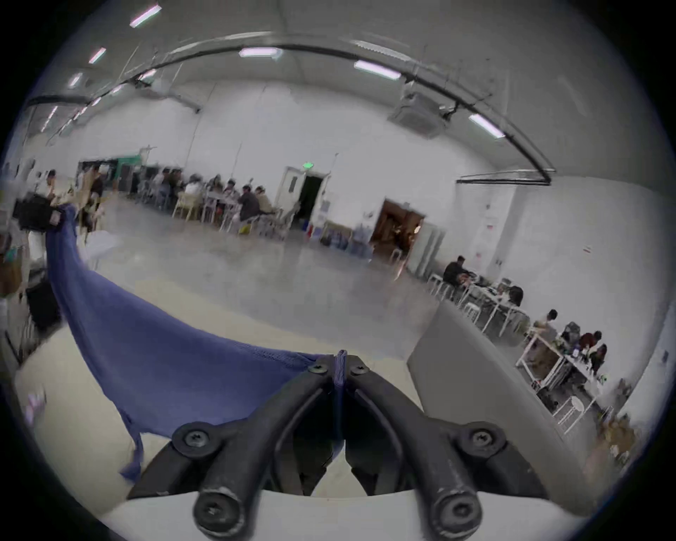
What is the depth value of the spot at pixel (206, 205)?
Approx. 174in
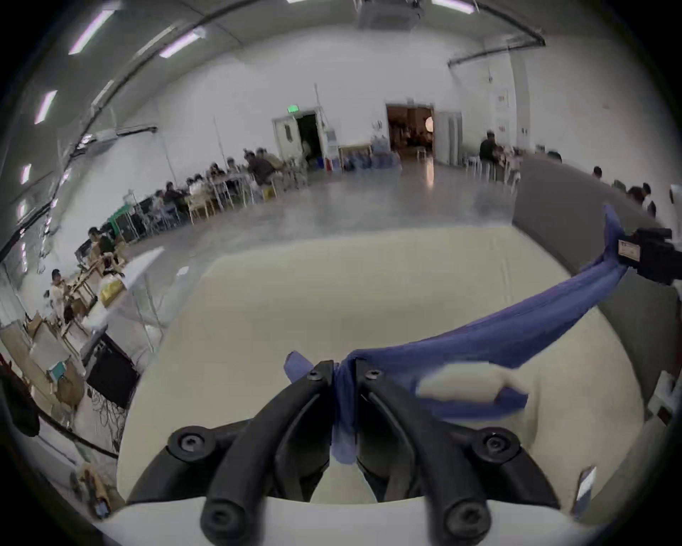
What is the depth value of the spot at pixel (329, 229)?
Approx. 99in
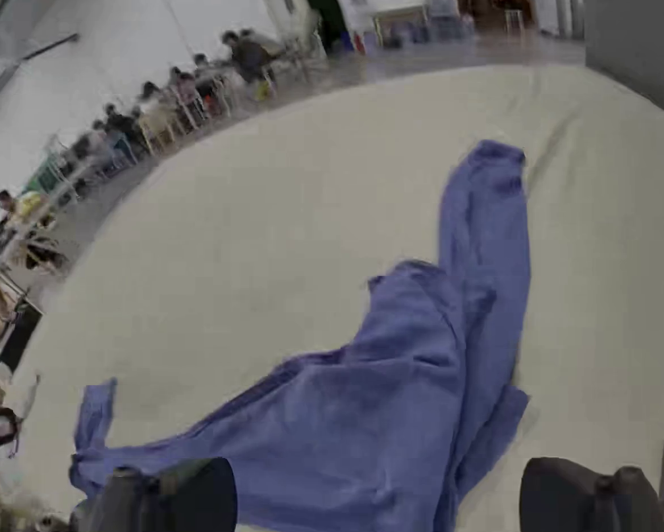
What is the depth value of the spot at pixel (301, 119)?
Approx. 46in
